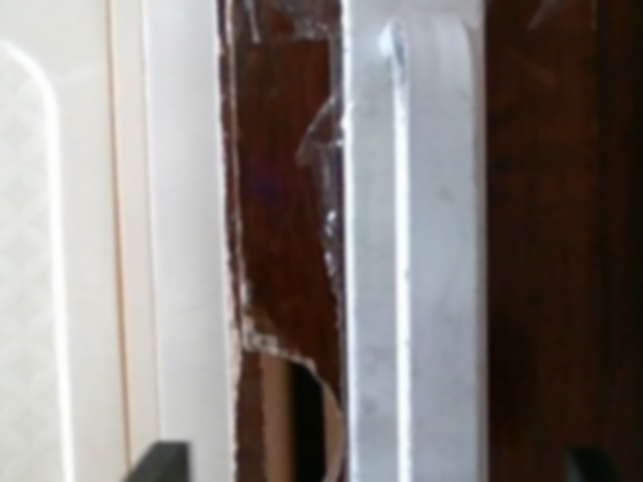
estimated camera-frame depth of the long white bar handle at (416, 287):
0.139 metres
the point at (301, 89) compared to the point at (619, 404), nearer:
the point at (301, 89)
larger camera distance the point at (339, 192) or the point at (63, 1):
the point at (63, 1)
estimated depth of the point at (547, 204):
0.172 metres
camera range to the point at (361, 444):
0.151 metres
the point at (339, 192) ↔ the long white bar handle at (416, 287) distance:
0.036 metres
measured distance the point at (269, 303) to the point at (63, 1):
0.176 metres
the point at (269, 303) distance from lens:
0.179 metres
